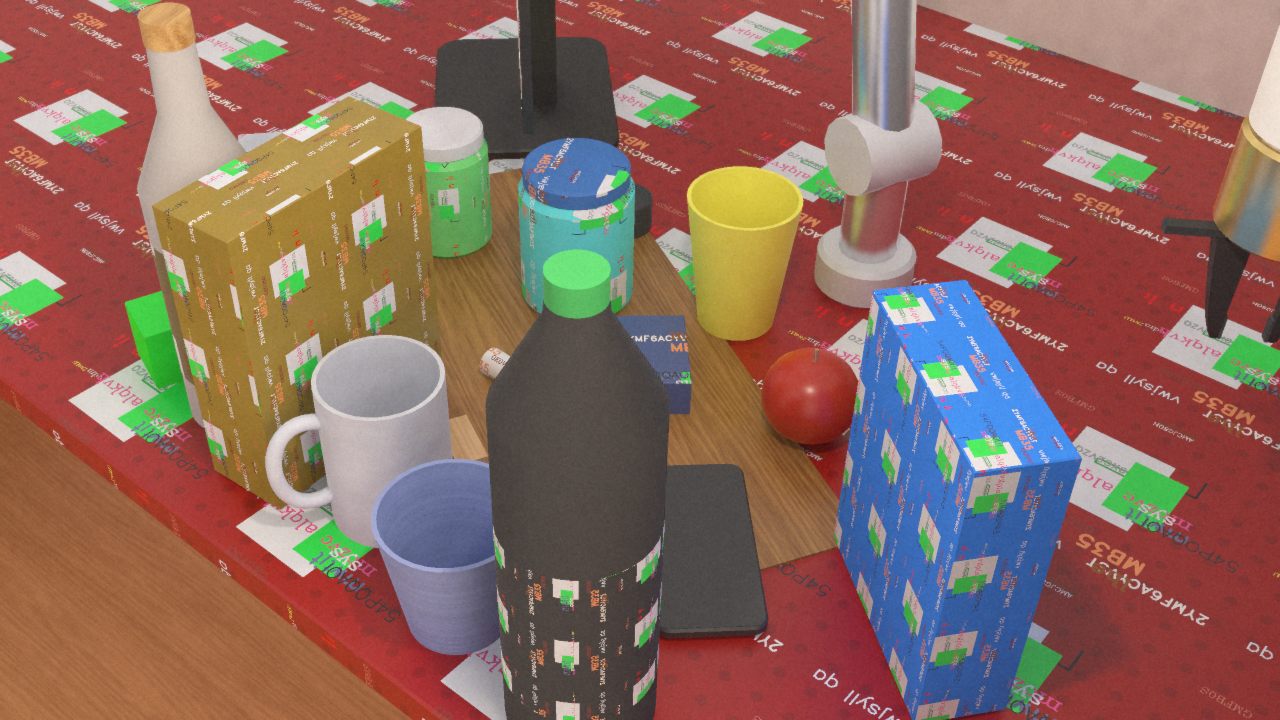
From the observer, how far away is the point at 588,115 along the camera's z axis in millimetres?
1315

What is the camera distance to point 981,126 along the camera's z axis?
133.9 centimetres

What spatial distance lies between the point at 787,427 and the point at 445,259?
34.6 centimetres

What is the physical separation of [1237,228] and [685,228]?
0.536 meters

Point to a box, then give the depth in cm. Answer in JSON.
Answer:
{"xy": [949, 498], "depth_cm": 71.6}

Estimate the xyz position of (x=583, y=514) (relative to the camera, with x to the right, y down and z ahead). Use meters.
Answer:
(-0.026, 0.072, 0.658)

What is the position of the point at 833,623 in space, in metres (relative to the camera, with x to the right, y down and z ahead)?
(0.120, 0.163, 0.869)

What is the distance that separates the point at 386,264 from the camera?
0.921 m

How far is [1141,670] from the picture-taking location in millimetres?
846

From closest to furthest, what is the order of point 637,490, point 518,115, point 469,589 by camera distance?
point 637,490 < point 469,589 < point 518,115

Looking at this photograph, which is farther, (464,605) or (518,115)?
(518,115)

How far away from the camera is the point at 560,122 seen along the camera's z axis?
130.4 cm

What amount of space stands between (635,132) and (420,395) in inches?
18.92

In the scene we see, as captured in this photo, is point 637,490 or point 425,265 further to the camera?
point 425,265

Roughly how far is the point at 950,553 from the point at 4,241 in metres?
0.836

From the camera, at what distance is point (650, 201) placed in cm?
117.0

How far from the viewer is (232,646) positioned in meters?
1.767

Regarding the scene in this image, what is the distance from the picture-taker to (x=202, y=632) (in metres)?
1.783

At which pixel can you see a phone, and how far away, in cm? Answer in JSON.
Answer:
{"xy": [710, 556], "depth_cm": 89.6}
